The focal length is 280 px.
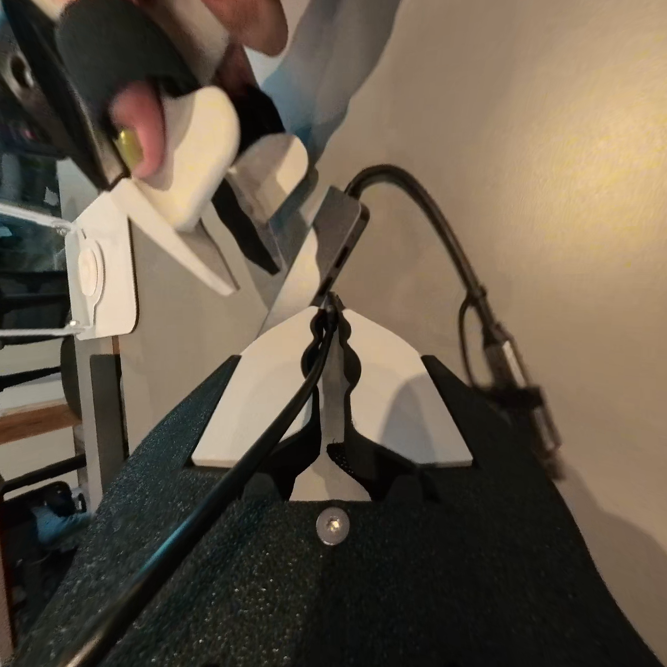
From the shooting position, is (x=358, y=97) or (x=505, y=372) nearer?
(x=505, y=372)

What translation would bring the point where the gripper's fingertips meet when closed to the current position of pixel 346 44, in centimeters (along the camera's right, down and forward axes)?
(0.8, -14.2, 0.4)

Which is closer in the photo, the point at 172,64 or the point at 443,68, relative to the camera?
the point at 172,64

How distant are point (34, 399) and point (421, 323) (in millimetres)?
3893

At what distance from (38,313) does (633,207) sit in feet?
5.665

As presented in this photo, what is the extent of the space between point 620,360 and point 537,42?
0.392 feet

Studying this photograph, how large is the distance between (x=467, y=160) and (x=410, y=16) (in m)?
0.076

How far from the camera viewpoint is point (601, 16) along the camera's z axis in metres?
0.094

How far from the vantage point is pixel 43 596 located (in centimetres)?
116.3

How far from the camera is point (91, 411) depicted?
41.5 cm

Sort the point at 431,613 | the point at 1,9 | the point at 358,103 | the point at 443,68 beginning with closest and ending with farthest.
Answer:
the point at 431,613 < the point at 1,9 < the point at 443,68 < the point at 358,103

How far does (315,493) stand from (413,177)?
7.40 inches

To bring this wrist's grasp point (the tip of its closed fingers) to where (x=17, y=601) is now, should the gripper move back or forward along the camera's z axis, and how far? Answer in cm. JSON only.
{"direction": "forward", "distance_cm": 99.7}

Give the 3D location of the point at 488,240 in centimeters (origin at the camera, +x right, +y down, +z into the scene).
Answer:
(6.5, -3.9, 11.7)

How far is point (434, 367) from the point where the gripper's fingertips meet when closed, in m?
0.066

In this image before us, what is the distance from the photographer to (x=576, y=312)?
0.335 feet

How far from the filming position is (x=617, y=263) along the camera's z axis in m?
0.095

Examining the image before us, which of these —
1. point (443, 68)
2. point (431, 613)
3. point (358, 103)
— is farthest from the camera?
point (358, 103)

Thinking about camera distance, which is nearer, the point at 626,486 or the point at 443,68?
the point at 626,486

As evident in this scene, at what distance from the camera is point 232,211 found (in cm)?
16.0

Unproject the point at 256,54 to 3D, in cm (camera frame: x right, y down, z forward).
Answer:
(-5.1, -18.3, 18.4)

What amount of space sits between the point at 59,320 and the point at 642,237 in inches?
69.64

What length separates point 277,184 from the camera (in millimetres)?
156

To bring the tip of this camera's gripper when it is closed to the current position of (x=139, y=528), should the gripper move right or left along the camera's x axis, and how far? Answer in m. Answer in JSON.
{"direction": "left", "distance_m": 0.035}

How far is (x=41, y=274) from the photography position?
1.053m

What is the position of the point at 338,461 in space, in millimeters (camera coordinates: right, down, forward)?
(3, 76, 166)

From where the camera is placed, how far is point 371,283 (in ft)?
0.485
